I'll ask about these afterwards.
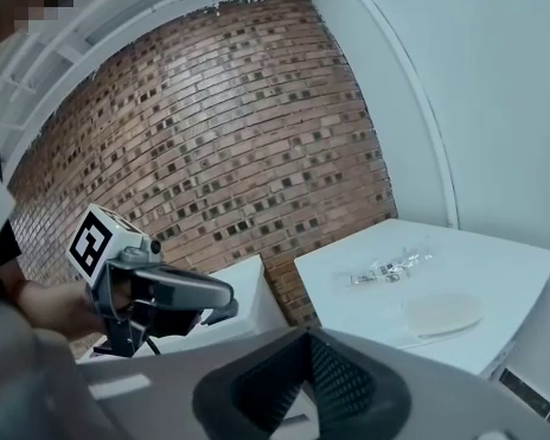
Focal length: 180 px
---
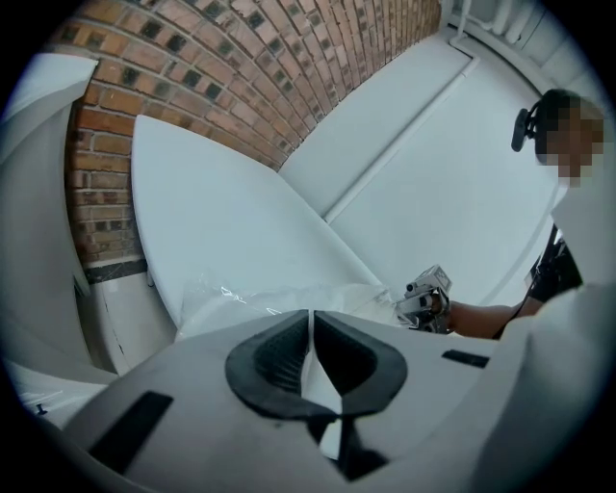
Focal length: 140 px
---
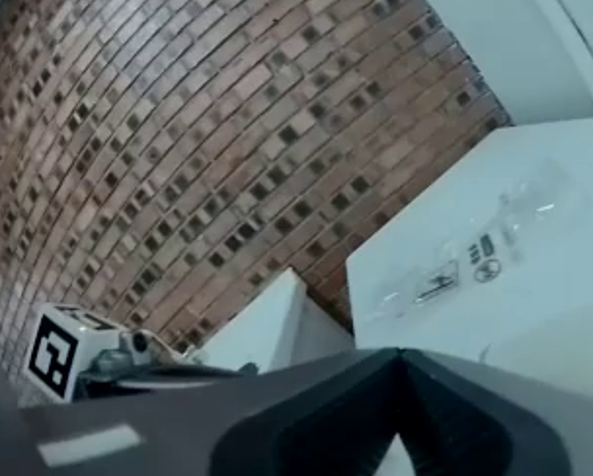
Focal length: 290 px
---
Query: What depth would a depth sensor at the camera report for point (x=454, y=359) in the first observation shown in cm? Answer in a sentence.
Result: I'd estimate 13.4 centimetres.
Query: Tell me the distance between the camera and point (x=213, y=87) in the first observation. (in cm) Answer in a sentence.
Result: It's roughly 86.5 centimetres from the lens.
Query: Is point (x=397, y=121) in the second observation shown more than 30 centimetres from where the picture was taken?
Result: yes
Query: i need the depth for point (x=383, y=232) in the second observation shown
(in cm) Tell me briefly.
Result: Roughly 62.0 centimetres from the viewpoint.
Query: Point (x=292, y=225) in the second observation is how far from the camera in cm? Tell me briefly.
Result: About 32.1 centimetres.
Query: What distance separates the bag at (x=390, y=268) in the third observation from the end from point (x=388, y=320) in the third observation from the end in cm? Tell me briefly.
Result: roughly 22.1 centimetres
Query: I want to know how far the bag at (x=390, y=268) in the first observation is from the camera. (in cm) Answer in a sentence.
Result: I'd estimate 46.0 centimetres.
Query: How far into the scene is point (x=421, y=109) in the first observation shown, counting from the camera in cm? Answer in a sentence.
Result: I'd estimate 50.8 centimetres.
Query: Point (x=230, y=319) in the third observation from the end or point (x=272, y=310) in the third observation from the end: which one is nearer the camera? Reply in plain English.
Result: Should be point (x=230, y=319) in the third observation from the end.
